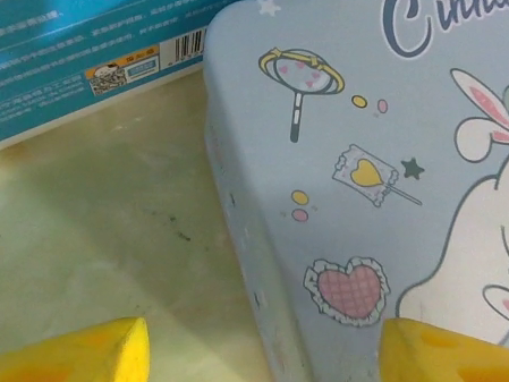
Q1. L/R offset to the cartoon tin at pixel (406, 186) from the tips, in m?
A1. Right 0.035 meters.

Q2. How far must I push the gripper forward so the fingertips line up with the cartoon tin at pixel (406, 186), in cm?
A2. About 2.7 centimeters.

